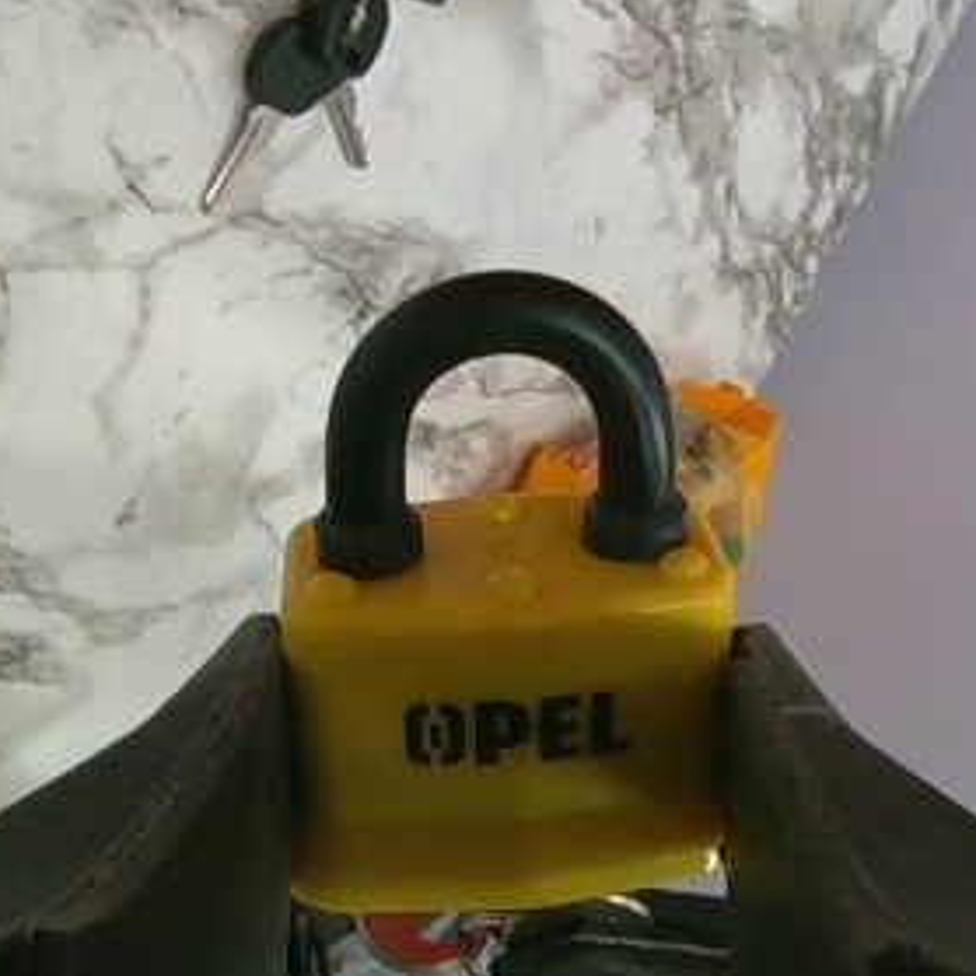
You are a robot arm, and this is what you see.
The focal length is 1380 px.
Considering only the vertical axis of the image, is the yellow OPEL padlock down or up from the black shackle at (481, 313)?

down

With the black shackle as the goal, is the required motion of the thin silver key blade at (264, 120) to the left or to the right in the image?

right

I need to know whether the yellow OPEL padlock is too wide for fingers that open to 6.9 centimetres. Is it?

no

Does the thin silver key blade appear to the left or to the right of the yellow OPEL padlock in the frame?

left

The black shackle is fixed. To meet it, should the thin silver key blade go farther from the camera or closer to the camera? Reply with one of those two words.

closer

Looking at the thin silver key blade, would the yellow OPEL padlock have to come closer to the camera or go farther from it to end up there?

farther

